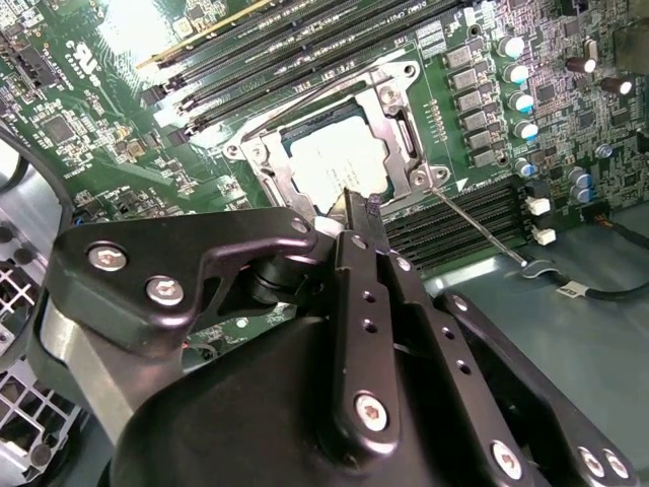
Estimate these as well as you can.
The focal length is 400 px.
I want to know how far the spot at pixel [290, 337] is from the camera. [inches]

approx. 3 in

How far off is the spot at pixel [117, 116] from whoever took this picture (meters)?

approx. 0.19 m

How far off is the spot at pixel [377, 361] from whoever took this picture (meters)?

approx. 0.07 m

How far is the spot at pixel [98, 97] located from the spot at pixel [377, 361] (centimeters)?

approx. 19 cm

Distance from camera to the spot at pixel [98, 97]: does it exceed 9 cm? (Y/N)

Y

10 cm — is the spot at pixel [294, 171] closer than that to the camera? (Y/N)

N

